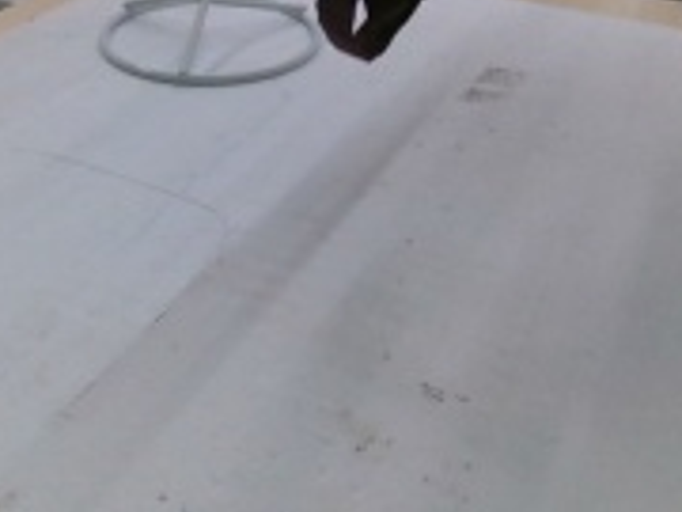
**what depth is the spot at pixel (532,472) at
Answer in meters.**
Maybe 0.264 m.

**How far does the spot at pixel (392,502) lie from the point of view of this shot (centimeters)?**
Its depth is about 25.0 cm.

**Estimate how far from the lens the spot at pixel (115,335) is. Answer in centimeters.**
Its depth is about 29.4 cm.

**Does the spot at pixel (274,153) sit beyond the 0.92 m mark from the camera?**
no

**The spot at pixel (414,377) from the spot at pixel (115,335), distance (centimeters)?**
It's about 10.7 cm.

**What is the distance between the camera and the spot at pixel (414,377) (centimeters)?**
It's 29.0 cm away.

